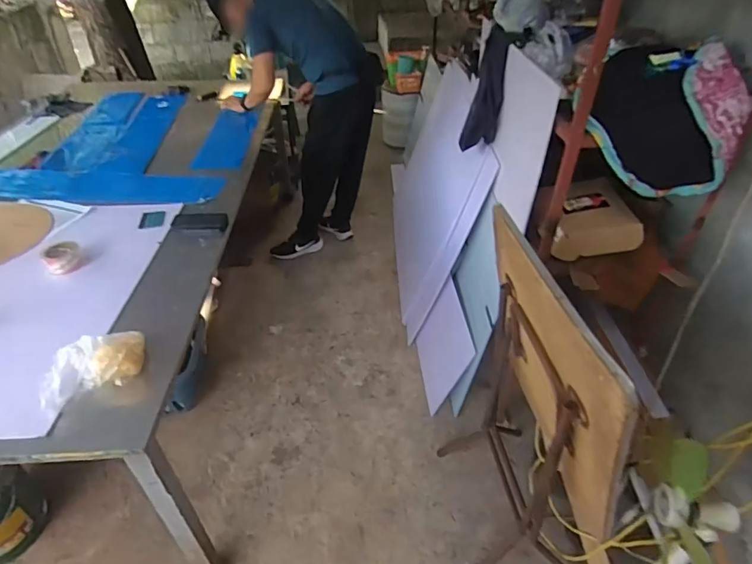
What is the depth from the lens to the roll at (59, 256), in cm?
132.2
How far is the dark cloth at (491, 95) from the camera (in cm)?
166.3
